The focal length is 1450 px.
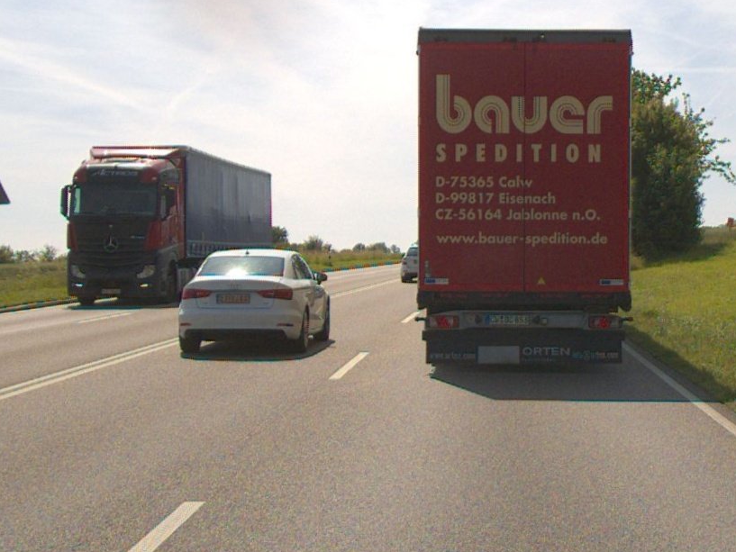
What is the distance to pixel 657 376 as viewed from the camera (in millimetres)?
16561

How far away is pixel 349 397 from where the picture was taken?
1455 cm

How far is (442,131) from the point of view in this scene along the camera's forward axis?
16.9m

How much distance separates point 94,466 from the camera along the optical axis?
1021 centimetres

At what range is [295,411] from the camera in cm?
1334

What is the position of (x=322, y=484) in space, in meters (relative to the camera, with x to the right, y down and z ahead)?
(-0.28, 1.26, 9.30)

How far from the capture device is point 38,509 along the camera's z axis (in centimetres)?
861

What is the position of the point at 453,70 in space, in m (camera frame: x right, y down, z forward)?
(0.99, -2.28, 16.83)

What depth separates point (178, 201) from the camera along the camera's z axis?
39288 millimetres

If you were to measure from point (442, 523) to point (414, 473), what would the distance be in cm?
176

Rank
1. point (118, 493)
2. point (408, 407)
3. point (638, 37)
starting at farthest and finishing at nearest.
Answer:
point (638, 37), point (408, 407), point (118, 493)

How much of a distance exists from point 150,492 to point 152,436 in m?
2.64

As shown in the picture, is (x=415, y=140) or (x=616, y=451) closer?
(x=616, y=451)

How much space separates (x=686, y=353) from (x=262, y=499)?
12.1 metres

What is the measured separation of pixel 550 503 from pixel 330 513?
1311 mm

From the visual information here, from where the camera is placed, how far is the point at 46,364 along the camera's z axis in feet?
62.5

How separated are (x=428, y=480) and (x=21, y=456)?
3.25 m

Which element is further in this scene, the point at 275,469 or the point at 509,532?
the point at 275,469

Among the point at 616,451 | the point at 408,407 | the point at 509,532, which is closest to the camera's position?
the point at 509,532

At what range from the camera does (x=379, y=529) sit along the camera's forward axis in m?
7.80

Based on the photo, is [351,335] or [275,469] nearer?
[275,469]

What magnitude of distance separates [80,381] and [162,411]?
3.23 meters

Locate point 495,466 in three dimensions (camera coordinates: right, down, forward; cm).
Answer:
(87, 124, 994)
